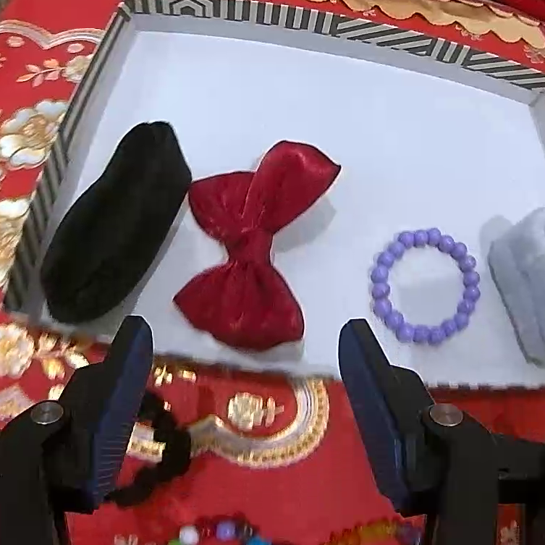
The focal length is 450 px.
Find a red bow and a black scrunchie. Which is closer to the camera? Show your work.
Red bow: at (256, 249), depth ~ 21.2 cm
Black scrunchie: at (158, 457), depth ~ 19.2 cm
Comparison: 19.2 < 21.2
Answer: black scrunchie
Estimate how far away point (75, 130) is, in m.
0.24
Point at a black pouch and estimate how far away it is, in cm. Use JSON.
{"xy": [115, 231], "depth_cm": 19.3}
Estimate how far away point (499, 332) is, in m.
0.22
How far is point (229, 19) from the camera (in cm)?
28.7
